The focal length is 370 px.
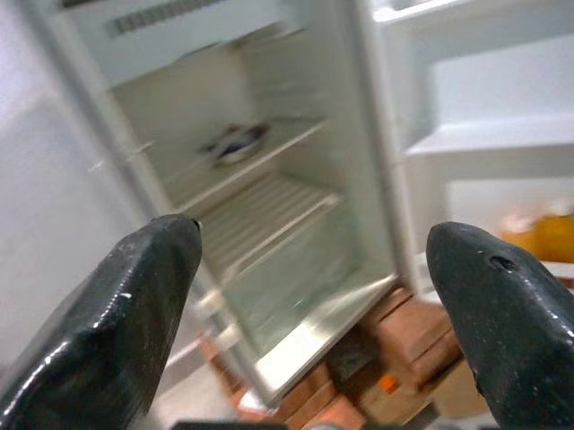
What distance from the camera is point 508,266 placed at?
6.9 centimetres

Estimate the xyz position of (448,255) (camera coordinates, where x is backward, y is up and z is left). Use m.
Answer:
(-0.089, -0.010, -0.039)

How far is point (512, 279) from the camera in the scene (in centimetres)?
6.6

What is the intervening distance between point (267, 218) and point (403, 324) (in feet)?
1.30

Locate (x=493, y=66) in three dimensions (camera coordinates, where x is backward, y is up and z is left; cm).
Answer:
(-52.9, 21.6, -30.0)

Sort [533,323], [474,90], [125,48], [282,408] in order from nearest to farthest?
[533,323], [125,48], [474,90], [282,408]

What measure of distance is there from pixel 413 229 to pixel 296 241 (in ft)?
0.77

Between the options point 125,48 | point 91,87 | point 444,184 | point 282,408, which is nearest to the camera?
point 91,87

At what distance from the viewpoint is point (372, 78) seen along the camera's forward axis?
637 mm

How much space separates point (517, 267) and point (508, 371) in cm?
2.0

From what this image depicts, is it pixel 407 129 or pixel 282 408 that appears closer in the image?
pixel 407 129

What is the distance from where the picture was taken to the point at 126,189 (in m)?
0.46

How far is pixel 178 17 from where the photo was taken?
50.4cm

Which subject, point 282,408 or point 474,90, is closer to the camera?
point 474,90

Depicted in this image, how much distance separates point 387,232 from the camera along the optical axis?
32.02 inches

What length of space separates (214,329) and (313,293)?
0.32 m

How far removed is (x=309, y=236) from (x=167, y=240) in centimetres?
70.9

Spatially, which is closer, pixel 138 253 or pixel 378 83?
pixel 138 253

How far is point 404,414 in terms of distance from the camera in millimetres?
830

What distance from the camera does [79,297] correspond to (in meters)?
0.06

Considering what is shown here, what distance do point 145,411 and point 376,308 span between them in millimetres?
860

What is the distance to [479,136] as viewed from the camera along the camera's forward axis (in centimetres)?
58.4

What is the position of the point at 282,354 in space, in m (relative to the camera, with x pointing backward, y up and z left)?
(-0.783, -0.302, 0.014)
